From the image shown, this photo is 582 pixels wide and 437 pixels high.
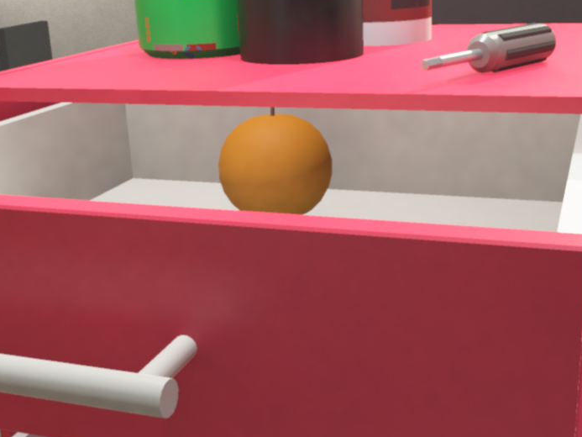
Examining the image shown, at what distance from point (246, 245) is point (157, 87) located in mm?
207

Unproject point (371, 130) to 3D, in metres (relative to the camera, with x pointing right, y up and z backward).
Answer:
(0.052, 0.057, -0.556)

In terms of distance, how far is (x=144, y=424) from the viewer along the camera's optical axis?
280 millimetres

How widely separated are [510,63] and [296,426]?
0.247 meters

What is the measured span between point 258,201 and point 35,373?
0.841ft

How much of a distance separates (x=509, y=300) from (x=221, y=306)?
0.085 metres

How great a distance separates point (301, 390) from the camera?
0.255 metres

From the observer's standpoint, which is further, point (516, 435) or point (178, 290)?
point (178, 290)

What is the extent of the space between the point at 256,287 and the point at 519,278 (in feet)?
0.246

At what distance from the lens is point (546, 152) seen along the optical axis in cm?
52.2

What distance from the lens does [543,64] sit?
0.452 metres

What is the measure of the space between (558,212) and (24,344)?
13.25 inches

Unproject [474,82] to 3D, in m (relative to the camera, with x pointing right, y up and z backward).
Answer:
(0.087, 0.064, -0.405)

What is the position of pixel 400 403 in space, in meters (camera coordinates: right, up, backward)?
(0.031, -0.053, -0.245)

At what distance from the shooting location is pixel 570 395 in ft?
0.743

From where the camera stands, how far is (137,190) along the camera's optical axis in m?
0.597

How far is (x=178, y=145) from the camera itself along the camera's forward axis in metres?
0.608

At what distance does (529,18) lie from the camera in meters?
0.885

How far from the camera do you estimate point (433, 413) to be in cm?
24.2
